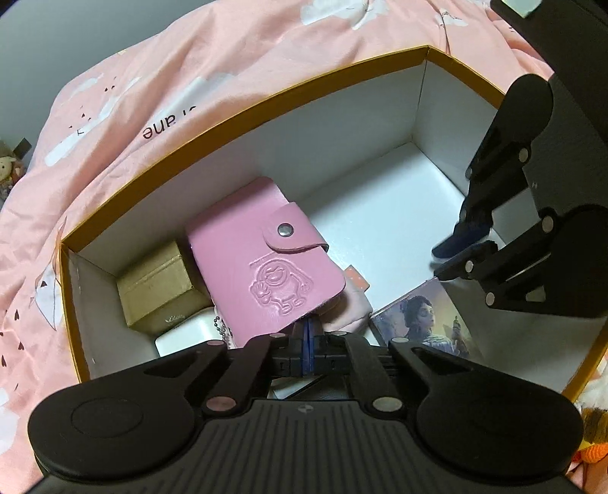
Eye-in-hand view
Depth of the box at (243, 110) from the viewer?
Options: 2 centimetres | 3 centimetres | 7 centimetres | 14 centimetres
14 centimetres
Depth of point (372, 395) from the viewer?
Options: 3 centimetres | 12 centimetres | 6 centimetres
6 centimetres
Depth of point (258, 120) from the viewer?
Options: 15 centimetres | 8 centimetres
15 centimetres
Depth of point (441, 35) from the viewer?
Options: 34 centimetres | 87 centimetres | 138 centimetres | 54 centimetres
34 centimetres
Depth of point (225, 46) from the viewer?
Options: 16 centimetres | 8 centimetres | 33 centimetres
33 centimetres
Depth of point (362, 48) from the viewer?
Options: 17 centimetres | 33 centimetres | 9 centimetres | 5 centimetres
33 centimetres
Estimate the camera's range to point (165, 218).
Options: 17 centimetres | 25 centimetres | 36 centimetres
17 centimetres
